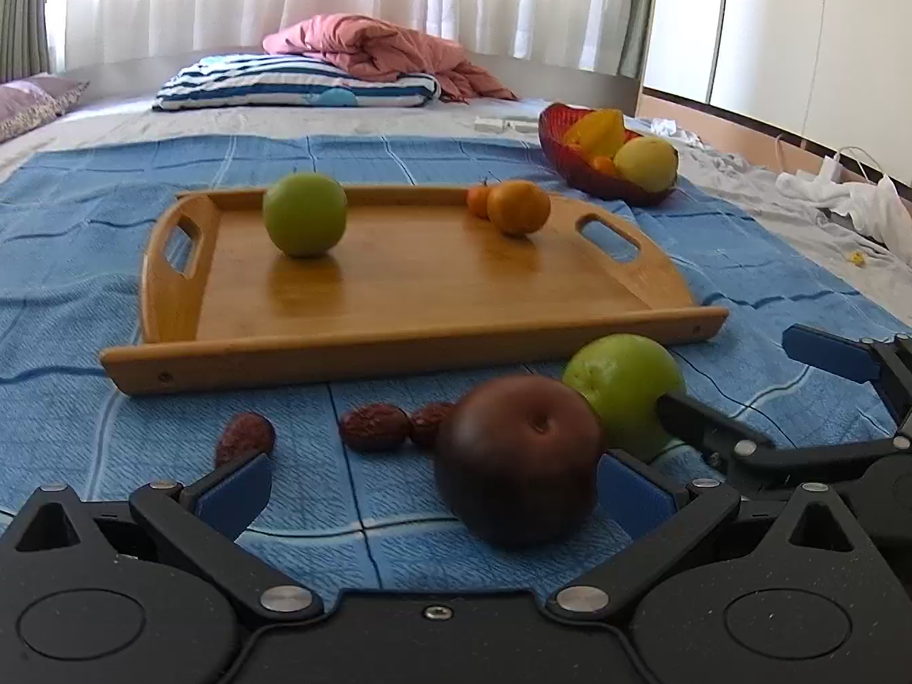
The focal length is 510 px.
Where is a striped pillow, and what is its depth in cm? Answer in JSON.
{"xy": [235, 79], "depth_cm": 103.5}
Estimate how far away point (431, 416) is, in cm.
20.8
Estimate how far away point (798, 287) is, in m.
0.44
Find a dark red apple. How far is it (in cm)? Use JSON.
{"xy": [516, 454], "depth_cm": 16.0}
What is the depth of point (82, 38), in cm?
117.6
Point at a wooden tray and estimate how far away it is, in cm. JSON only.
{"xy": [423, 287], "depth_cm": 32.8}
